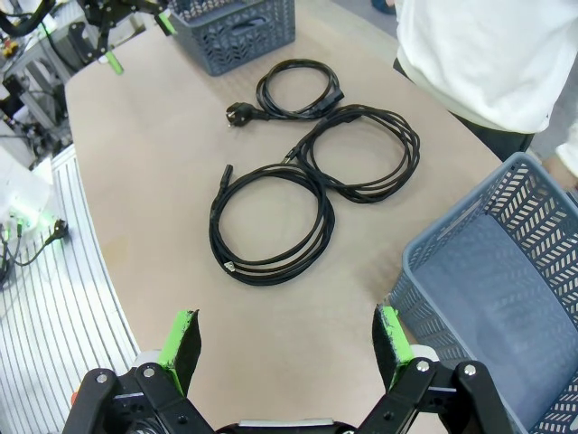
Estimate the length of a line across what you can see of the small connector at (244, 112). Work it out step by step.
True span ≈ 5.3 cm
Edges: (226, 117), (258, 109)
Span in the image = sqrt((258 - 226)^2 + (117 - 109)^2) = 33 px
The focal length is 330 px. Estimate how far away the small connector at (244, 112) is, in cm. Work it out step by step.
Depth = focal length * true span / span in the image = 330 * 5.3 / 33 = 53.0 cm
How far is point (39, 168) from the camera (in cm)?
72.3
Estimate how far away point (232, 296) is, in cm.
39.8
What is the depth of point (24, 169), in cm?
61.7
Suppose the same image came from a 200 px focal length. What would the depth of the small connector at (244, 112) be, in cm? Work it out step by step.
Depth = focal length * true span / span in the image = 200 * 5.3 / 33 = 32.1 cm
